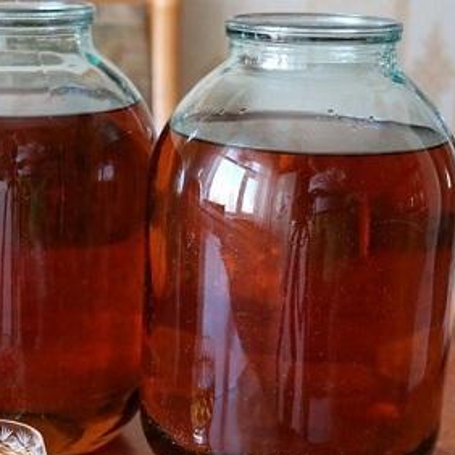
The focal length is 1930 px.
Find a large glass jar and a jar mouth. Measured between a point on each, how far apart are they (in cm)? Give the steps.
Large glass jar: at (302, 271), depth: about 90.7 cm
Jar mouth: at (313, 28), depth: about 90.0 cm
Offset across the image: about 11.4 cm
Depth offset = 90.7 - 90.0 = 0.7 cm
Distance = sqrt(offset across the image^2 + depth offset^2) = sqrt(11.4^2 + 0.7^2) = 11.4 cm
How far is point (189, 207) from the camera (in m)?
0.93
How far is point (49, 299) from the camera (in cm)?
97.9
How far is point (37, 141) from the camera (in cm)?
95.6
